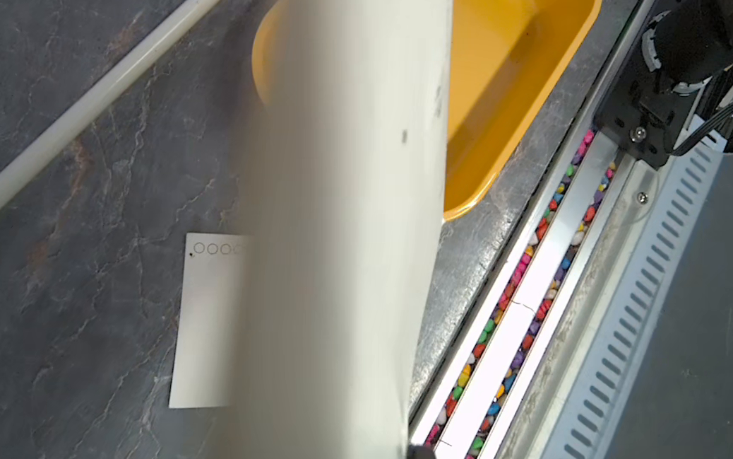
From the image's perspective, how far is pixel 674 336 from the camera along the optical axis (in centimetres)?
36.8

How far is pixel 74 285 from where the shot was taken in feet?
0.982

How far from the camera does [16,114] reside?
30.7cm

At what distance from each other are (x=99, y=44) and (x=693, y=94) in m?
0.464

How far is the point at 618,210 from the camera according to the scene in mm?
376

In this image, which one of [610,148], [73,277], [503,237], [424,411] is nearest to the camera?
[73,277]

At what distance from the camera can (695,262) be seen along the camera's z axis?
38.1cm

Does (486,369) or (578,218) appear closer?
(486,369)

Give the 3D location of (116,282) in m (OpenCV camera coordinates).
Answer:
(-0.152, 0.030, 0.303)

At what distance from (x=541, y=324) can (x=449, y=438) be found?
103 millimetres

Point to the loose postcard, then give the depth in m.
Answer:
(207,324), 0.306 m

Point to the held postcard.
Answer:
[353,155]

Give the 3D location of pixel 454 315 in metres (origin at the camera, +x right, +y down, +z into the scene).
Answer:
(0.063, 0.056, 0.338)

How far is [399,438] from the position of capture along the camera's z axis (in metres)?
0.076

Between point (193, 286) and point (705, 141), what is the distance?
17.04 inches

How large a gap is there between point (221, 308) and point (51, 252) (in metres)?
0.105

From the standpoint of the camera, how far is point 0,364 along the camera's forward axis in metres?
0.287

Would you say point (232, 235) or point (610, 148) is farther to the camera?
point (610, 148)

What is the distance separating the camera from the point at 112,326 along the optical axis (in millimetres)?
299
